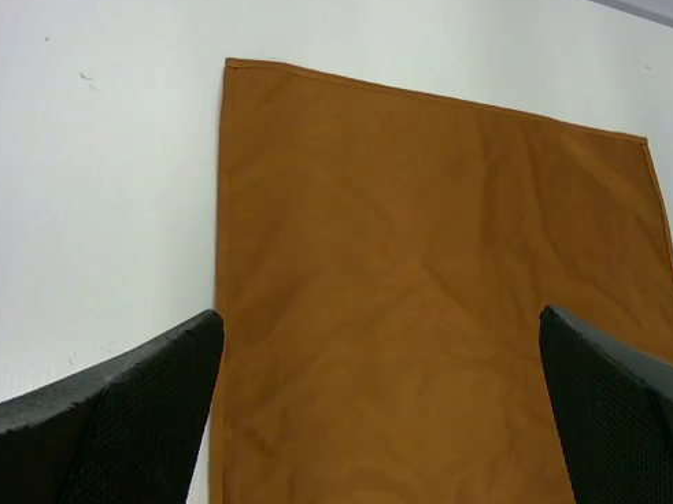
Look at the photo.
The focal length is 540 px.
Input: What depth would a depth sensor at the camera report for point 281,230?
Output: 423 millimetres.
Input: Point 576,141: how much farther than point 359,134?
Output: 91 millimetres.
Input: Is it point 130,8 or point 44,360 that's closer to the camera?
Output: Point 44,360.
Input: Which is farther from the spot the photo was taken from, point 601,430 or point 173,48?
Output: Point 173,48.
Input: Point 576,141 to point 281,230, how far?
Output: 344 millimetres.
Input: Between point 601,430 and point 173,48, what's the distance?
Output: 427 millimetres.
Input: Give the 3D distance separating point 359,134 and point 44,360.
Output: 288 millimetres.
